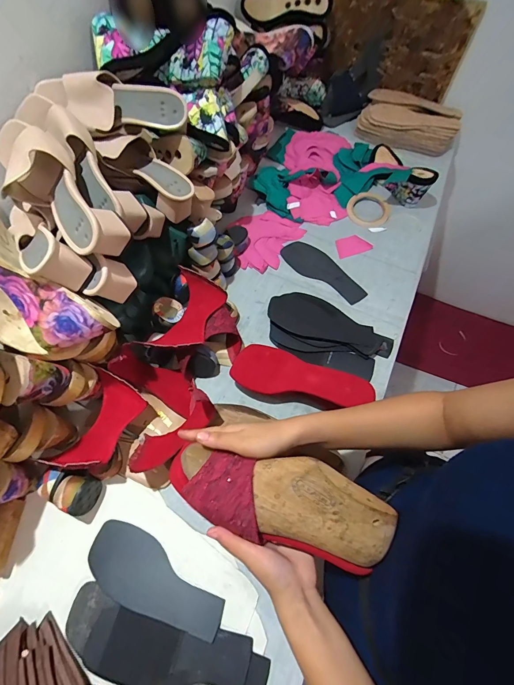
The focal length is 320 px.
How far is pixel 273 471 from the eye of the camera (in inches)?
13.51

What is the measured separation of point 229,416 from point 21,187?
1.535 feet

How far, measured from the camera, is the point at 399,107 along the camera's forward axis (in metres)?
0.918

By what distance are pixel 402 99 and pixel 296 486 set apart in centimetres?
111.4

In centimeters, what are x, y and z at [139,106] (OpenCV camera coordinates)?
(-19.0, -38.2, 52.2)

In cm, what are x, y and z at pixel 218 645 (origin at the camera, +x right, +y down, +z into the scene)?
(-5.0, 39.1, 41.8)

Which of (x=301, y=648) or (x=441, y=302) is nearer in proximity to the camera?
(x=301, y=648)

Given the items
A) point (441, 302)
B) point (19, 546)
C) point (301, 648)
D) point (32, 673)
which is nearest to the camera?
point (301, 648)

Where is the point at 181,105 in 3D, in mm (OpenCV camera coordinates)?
(-121, -379, 516)

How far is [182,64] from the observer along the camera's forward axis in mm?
596

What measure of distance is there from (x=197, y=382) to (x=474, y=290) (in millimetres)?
1489

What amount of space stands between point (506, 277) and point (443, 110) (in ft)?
2.938

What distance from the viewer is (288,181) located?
0.811m

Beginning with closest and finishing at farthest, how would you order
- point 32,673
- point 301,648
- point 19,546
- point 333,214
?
point 301,648, point 32,673, point 19,546, point 333,214

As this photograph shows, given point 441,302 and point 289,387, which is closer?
point 289,387

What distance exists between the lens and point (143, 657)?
41.4cm

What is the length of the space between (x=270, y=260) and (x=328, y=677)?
2.151 feet

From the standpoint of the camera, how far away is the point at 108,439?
1.632 ft

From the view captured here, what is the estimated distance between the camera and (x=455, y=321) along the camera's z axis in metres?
1.545

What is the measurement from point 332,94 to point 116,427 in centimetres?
105.1

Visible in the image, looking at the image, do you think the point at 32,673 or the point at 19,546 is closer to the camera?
the point at 32,673

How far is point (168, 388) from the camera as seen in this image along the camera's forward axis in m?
0.570

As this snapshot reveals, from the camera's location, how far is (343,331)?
0.628 metres
